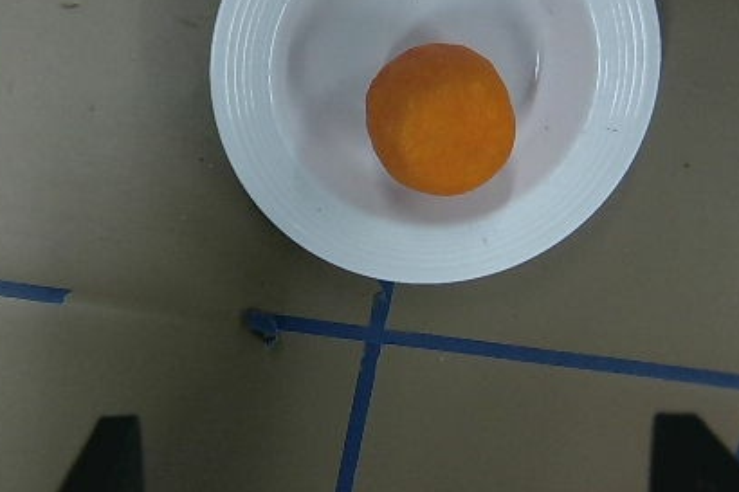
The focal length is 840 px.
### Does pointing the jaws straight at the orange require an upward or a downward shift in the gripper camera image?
up

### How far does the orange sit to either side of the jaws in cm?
right by 3.9

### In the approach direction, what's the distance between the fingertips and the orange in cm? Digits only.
22.4

